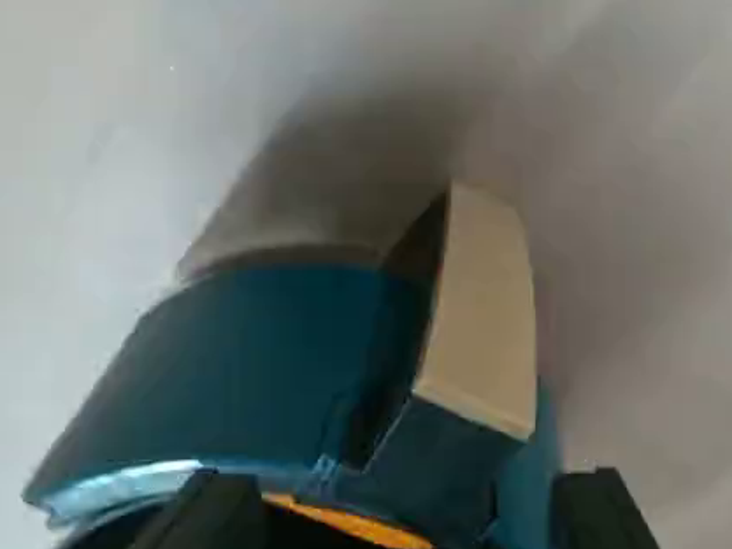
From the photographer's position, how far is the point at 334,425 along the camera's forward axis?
20.3 cm

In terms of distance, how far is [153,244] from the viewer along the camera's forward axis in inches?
11.97

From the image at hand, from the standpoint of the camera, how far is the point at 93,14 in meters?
0.251

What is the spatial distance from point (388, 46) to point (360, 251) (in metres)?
0.089

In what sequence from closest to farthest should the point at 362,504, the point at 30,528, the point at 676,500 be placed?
the point at 362,504, the point at 676,500, the point at 30,528

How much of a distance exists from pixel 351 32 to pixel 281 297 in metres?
0.099

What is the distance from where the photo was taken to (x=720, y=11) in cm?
22.1

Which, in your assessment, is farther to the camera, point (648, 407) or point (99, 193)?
point (648, 407)

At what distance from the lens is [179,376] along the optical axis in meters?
0.233

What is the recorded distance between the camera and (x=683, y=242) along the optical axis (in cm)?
27.3

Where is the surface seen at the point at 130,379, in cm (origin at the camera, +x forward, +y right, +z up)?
(24.7, -8.1, -3.7)

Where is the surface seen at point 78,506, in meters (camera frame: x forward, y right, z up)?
(0.219, -0.087, -0.071)

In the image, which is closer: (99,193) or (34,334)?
(99,193)

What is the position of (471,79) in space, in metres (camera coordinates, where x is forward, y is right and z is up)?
(0.246, 0.039, 0.072)

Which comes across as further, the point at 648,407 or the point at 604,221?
the point at 648,407

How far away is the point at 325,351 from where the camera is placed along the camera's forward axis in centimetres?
23.1

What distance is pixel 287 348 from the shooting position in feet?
0.764

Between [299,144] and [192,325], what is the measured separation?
8.0cm

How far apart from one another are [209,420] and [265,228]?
0.338ft

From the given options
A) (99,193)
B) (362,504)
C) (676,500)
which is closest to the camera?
(362,504)

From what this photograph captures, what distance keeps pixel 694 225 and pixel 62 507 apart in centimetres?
25.1

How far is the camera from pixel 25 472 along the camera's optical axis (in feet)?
1.311

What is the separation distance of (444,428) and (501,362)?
0.025 m
